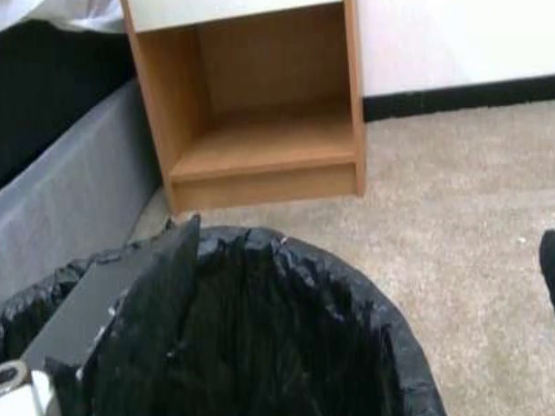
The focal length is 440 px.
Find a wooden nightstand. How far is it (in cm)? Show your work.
Pixel: (240, 4)
Edges: (136, 65), (358, 49)
Size in pixels = sqrt((358 - 136)^2 + (65 - 49)^2) = 223 px
Actual size: about 39.8 cm
Distance from the camera = focal length * actual size / size in pixels = 440 * 39.8 / 223 = 78.5 cm
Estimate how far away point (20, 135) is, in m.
0.630
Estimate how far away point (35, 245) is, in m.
0.592
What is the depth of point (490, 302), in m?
0.613
